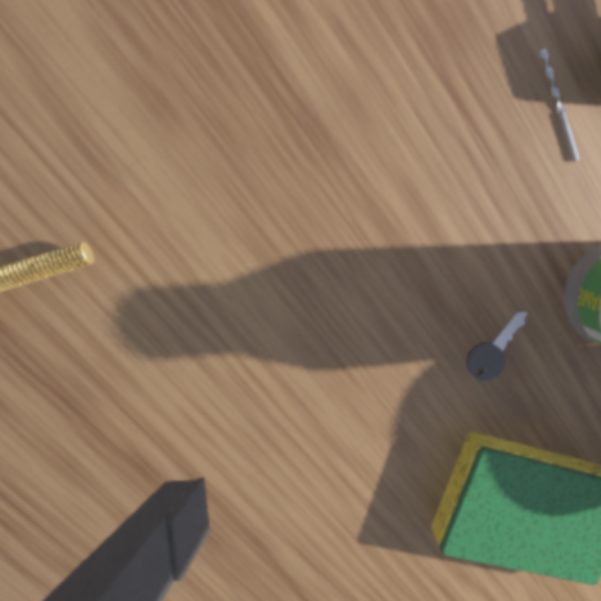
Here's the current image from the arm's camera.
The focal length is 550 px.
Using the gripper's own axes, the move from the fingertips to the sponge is 0.074 m right, 0.084 m down and 0.158 m forward.
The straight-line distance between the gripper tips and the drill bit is 0.213 m.
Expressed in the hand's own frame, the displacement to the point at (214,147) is 0.076 m left, 0.094 m up and 0.146 m forward.
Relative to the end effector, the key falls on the right.
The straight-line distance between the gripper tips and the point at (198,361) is 0.179 m.
